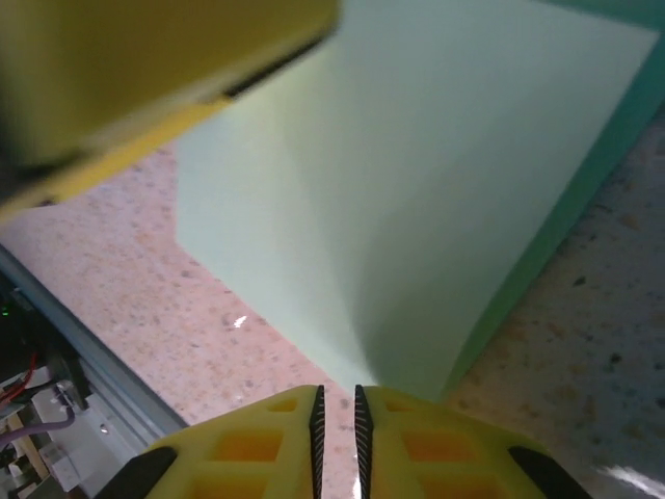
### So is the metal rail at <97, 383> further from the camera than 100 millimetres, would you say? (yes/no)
yes

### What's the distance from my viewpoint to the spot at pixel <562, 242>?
61 millimetres

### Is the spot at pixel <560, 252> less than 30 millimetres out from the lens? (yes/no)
no

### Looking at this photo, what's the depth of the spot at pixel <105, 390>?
310 millimetres

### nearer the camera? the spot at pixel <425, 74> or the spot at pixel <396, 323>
the spot at pixel <425, 74>

